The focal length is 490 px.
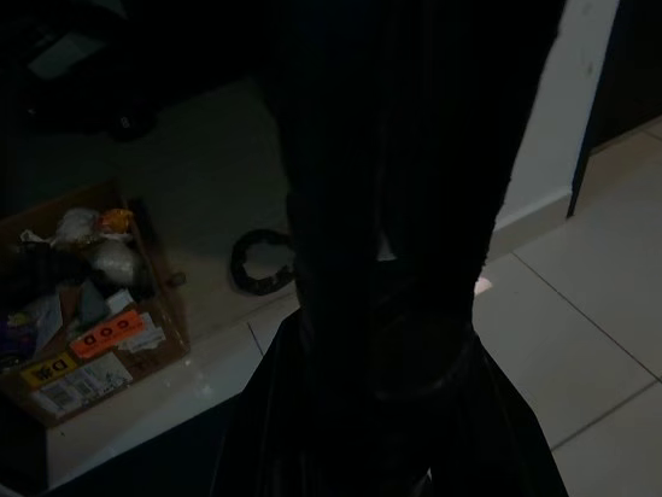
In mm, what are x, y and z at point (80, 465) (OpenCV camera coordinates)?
(-432, 373, 853)

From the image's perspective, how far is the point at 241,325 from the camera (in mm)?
992

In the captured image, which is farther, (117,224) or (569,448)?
(117,224)

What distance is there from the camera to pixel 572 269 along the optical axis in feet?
3.175

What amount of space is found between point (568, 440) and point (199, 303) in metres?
0.727

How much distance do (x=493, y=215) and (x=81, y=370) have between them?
3.079 feet

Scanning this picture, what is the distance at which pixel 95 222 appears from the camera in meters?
0.998

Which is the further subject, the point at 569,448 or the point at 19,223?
the point at 19,223

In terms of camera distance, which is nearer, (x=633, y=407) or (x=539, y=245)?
(x=633, y=407)

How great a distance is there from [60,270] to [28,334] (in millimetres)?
124

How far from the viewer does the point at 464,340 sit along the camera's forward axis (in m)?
0.069

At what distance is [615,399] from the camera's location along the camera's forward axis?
814 millimetres

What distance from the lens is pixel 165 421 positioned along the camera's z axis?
0.882 m

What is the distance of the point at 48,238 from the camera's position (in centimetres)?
109.4

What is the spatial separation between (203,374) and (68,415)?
251mm

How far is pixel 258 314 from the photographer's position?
100.4cm

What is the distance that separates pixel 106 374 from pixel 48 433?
155mm

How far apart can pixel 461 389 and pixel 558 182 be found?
99.7 cm

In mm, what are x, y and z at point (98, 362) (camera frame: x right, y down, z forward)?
(-407, 199, 860)

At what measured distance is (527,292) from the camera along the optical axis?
95.1 cm

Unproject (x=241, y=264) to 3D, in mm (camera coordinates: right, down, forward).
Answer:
(-198, 35, 1091)
